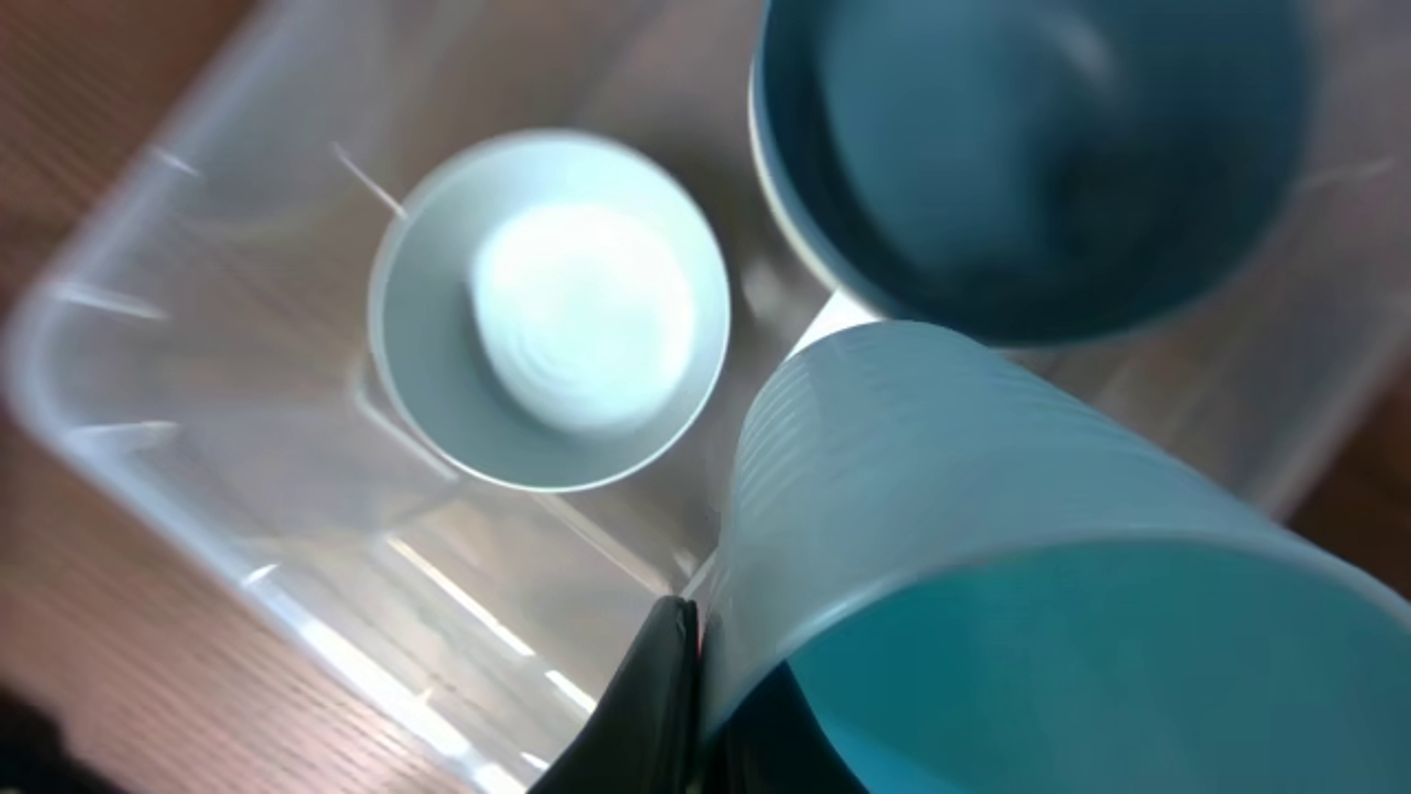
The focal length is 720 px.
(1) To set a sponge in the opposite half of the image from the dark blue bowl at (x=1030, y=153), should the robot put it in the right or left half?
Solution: Left.
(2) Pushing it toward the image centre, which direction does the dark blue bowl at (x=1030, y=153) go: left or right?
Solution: Left.
